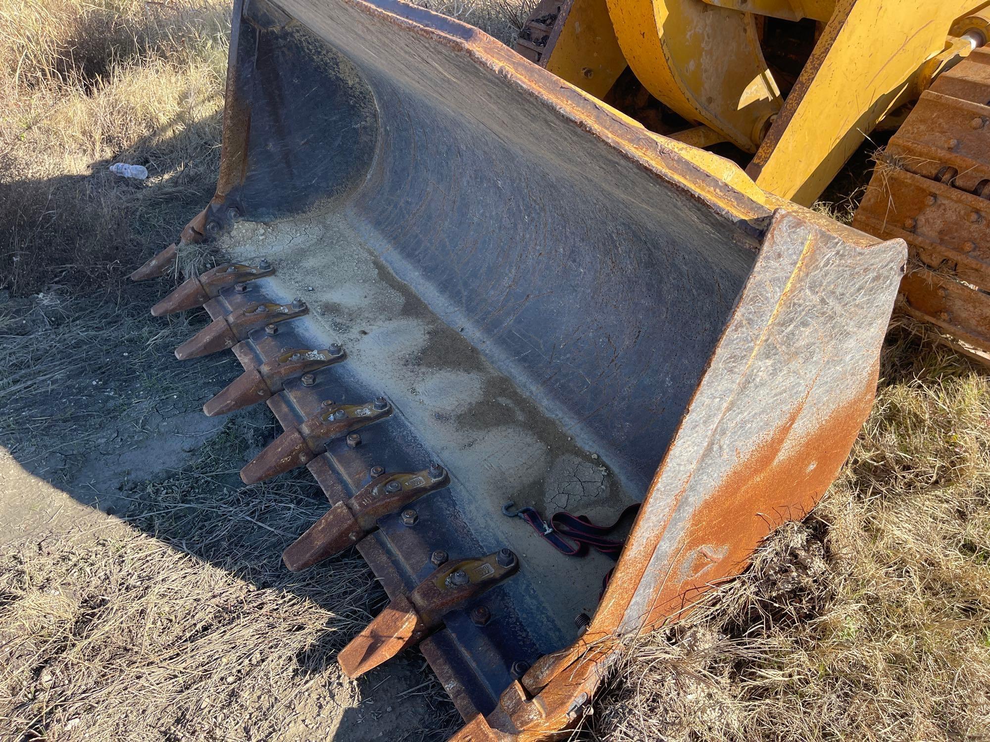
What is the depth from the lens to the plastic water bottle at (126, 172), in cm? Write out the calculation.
Opposite edges: (109, 167), (148, 174)
Physical span across the line of sight ≈ 25.3 cm
Span in pixels = √((148 - 109)² + (174 - 167)²) = 40 px
Focal length ≈ 710 px
Depth = focal length · physical span / span in pixels = 710 · 25.3 / 40 = 449.1 cm
